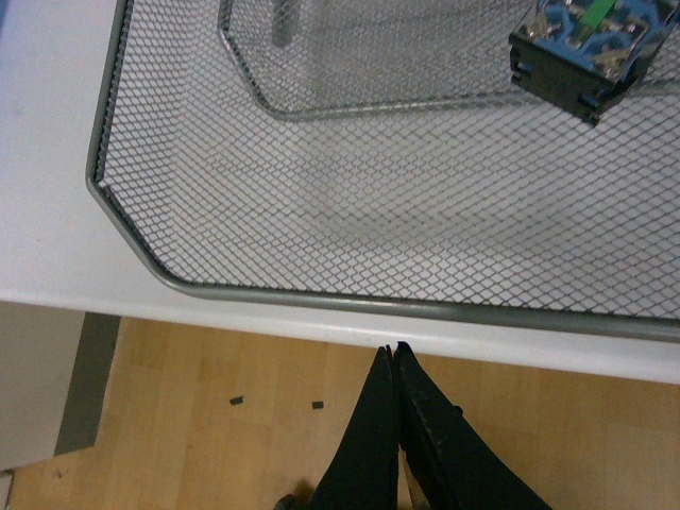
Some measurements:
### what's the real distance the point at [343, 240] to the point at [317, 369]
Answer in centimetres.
84.2cm

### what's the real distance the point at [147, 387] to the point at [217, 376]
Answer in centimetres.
24.1cm

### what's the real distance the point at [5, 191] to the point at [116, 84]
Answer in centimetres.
30.3cm

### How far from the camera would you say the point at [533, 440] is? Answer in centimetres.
86.7cm

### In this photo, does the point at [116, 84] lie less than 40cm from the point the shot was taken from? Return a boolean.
true

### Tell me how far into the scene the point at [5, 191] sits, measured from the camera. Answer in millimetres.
378mm

